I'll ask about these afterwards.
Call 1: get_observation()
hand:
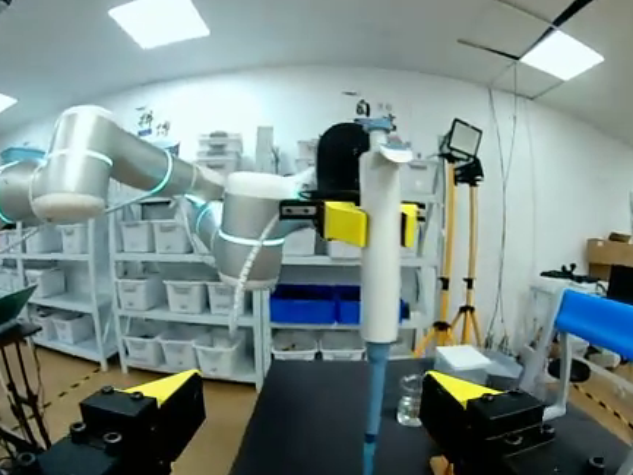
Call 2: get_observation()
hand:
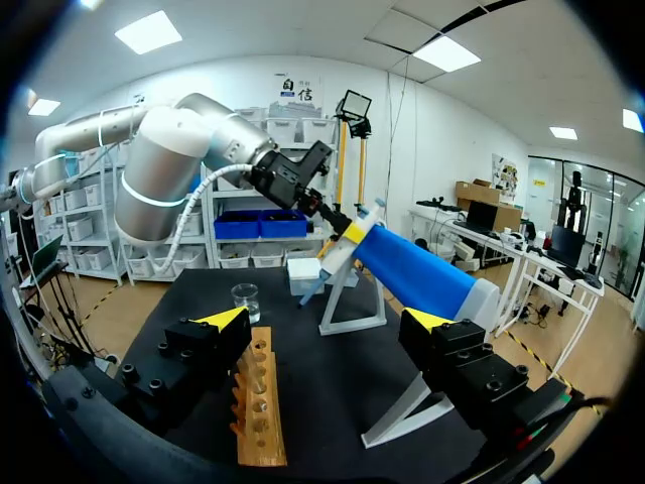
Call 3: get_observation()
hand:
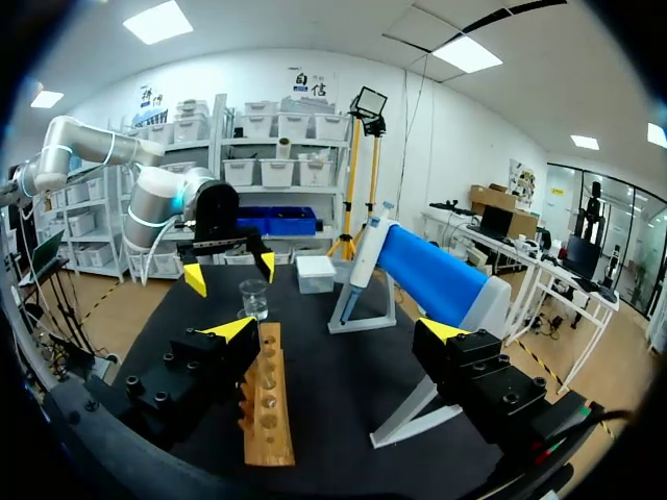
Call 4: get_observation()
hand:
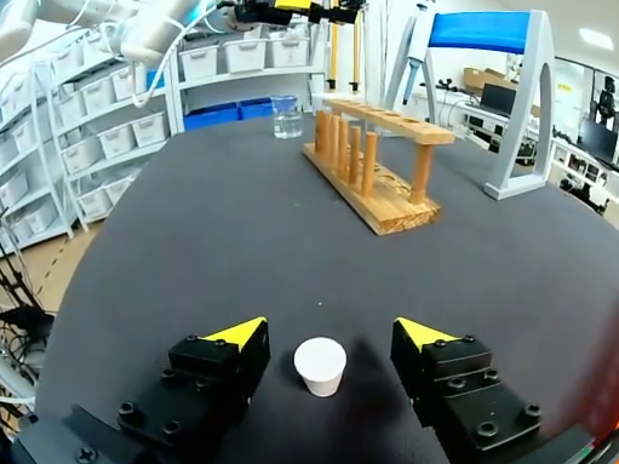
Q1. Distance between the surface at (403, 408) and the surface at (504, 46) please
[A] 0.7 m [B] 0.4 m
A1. B

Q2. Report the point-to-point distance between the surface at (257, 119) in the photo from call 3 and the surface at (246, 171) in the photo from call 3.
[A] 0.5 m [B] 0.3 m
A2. A

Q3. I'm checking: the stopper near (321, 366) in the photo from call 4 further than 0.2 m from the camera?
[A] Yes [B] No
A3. B

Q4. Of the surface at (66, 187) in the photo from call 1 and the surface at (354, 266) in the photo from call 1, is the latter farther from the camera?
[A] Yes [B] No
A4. A

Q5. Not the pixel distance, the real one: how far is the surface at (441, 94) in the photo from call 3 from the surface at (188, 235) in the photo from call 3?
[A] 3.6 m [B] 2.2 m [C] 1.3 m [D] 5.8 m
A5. A

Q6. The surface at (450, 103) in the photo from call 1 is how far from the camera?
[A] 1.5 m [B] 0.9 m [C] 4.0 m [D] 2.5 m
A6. D

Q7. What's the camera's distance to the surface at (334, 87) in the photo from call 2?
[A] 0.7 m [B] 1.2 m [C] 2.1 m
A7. C

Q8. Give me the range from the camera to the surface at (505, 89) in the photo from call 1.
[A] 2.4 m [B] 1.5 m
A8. A

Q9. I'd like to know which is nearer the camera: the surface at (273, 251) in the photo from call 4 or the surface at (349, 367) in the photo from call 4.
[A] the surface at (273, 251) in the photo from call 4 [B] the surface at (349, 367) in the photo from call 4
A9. B

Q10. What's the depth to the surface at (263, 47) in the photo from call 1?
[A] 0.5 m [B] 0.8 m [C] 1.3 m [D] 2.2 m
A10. D

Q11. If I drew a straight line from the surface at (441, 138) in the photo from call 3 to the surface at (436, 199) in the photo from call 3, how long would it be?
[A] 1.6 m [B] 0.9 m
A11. B

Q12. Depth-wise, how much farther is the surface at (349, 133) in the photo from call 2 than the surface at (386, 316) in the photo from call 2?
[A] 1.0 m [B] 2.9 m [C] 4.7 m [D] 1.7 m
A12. D

